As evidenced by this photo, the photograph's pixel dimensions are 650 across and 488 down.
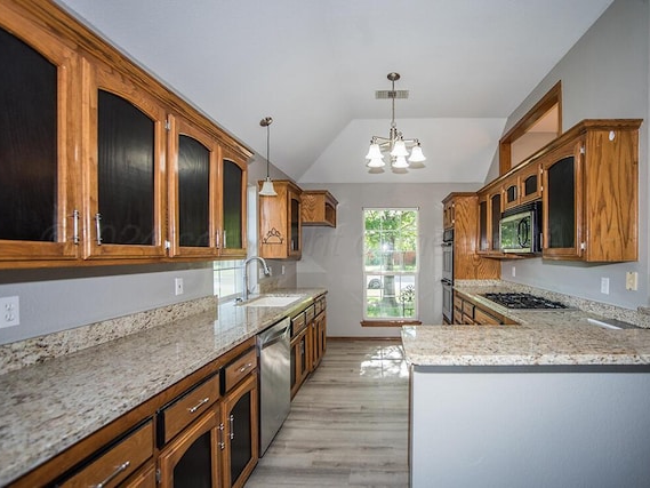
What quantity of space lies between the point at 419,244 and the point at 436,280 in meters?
0.64

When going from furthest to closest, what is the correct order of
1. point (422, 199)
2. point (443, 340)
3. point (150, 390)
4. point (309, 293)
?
point (422, 199)
point (309, 293)
point (443, 340)
point (150, 390)

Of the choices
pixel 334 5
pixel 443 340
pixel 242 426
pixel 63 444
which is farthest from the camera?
pixel 334 5

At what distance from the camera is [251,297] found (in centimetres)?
347

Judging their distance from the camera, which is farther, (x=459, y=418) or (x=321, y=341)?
(x=321, y=341)

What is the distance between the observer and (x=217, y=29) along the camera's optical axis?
203 centimetres

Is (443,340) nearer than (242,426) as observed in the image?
Yes

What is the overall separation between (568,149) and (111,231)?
8.76 feet

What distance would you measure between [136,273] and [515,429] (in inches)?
79.3

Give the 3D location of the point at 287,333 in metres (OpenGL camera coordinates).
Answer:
(-0.30, -0.72, -2.67)

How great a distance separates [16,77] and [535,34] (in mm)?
3212

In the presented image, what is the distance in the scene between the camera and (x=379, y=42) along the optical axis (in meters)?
2.70

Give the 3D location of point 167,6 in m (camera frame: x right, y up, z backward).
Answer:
(-0.82, 1.25, -1.75)

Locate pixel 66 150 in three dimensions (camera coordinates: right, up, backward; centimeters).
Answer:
(-87, 32, -114)

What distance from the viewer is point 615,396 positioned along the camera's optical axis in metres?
1.24

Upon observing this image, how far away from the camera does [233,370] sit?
1.76 m

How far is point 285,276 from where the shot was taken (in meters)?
4.74

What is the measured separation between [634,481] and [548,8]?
2781 mm

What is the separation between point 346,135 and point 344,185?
954mm

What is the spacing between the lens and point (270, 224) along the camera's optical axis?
3.82 meters

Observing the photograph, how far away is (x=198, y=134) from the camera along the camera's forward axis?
196 cm

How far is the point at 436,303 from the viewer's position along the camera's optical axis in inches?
207
